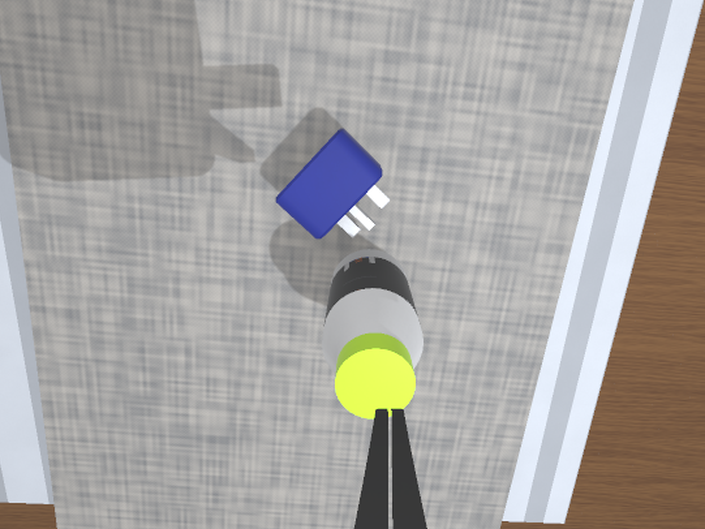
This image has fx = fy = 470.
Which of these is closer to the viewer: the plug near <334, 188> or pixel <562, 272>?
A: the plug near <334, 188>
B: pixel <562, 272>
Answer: A
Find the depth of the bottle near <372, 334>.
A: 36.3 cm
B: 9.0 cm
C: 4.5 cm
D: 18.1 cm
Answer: D
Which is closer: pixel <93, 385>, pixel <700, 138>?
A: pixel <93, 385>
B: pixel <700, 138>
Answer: A
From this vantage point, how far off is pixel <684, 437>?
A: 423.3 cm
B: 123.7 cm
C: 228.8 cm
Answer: B
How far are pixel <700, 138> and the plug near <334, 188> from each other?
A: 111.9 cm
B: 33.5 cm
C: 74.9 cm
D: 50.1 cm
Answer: A
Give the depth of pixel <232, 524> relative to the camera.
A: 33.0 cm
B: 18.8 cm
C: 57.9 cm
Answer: A
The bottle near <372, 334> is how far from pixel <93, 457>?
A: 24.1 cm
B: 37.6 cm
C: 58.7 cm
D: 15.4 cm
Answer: A
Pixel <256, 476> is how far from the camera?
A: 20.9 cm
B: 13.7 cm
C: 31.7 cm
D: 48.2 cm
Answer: C
